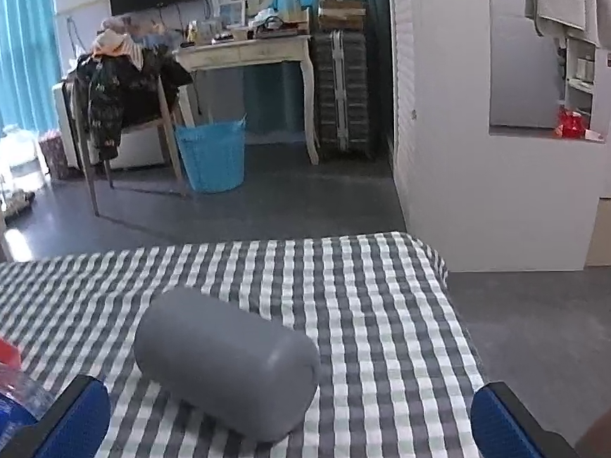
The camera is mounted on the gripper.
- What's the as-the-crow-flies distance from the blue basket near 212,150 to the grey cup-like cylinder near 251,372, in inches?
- 75 inches
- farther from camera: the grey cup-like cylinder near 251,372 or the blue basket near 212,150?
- the blue basket
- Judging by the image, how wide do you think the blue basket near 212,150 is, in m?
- 0.30 metres
